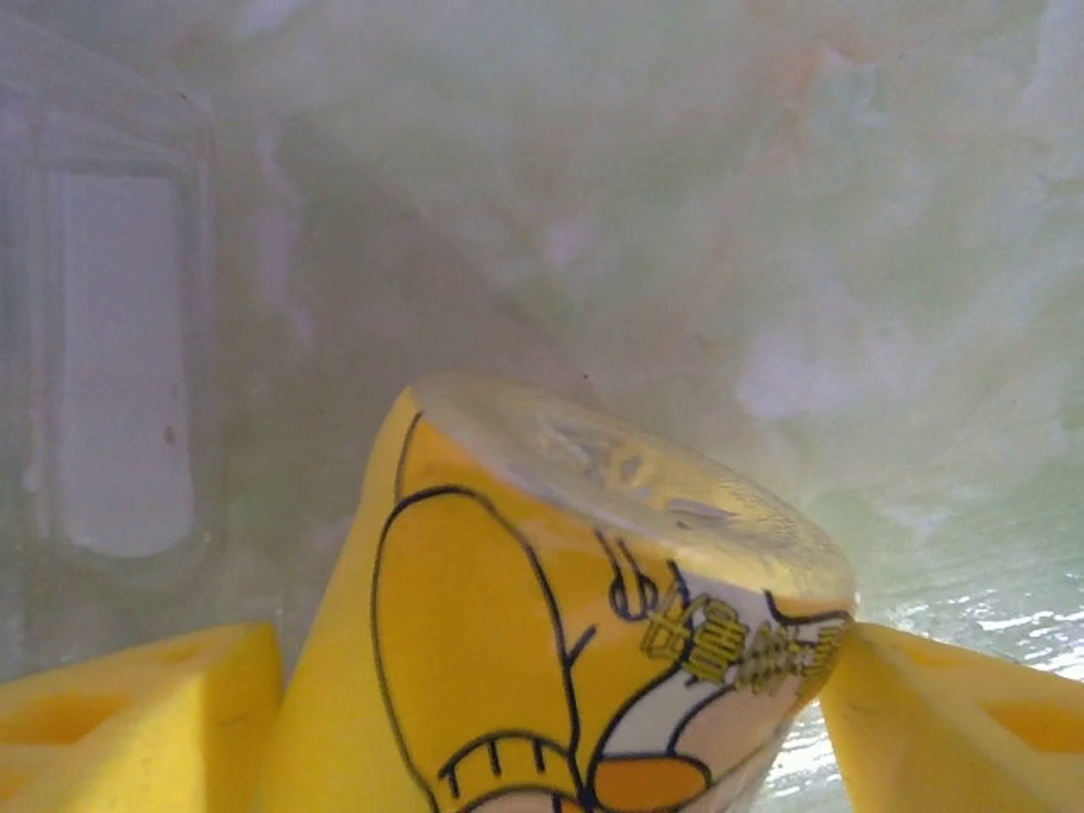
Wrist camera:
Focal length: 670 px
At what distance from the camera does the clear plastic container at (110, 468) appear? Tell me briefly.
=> The camera is 13.8 centimetres from the clear plastic container at (110, 468).
